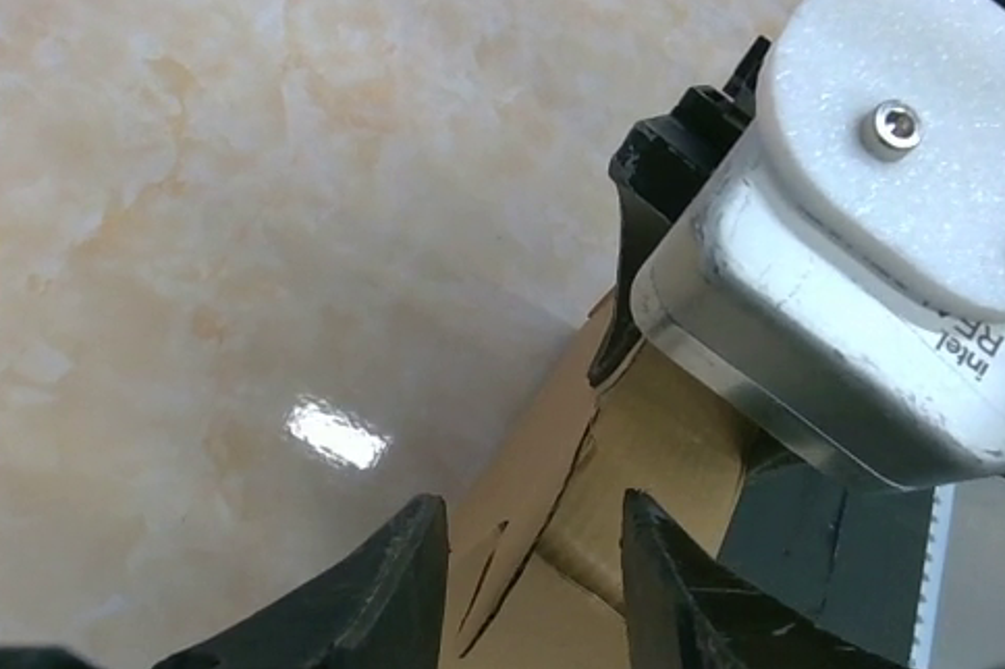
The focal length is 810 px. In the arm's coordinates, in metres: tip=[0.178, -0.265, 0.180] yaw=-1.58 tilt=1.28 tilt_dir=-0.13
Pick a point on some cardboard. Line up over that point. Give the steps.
Cardboard: at (532, 620)
Where the gripper would land: (532, 508)
Offset right in the image ≈ 0.019 m
Offset up in the image ≈ -0.014 m
Image right, in the arm's axes = (cos(yaw), sin(yaw)) = (cos(-1.58), sin(-1.58)) = (-0.009, -1.000)
Image up, in the arm's axes = (-sin(yaw), cos(yaw)) = (1.000, -0.009)
Move = offset right × image right + offset up × image up = 0.019 × (-0.009, -1.000) + (-0.014) × (1.000, -0.009) = (-0.014, -0.019) m
Target = tip + move = (0.178, -0.265) + (-0.014, -0.019) = (0.164, -0.284) m
Distance to move = √((-0.014)² + (-0.019)²) = 0.024 m
Already lined up (within 0.02 m)? 0.024 ≥ 0.02, so no
